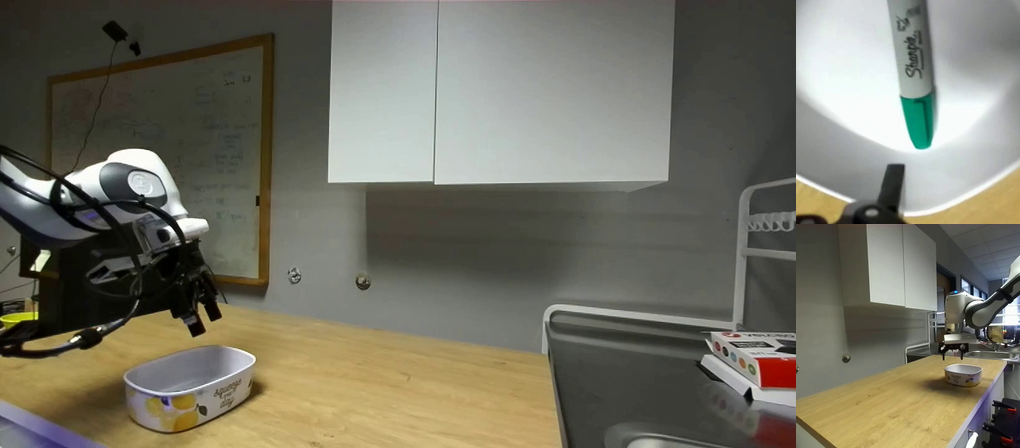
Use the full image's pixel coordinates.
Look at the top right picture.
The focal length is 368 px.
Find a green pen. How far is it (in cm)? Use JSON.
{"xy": [914, 58], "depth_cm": 23.3}
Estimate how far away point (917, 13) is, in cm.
21.9
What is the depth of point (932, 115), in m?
0.268
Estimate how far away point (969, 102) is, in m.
0.264
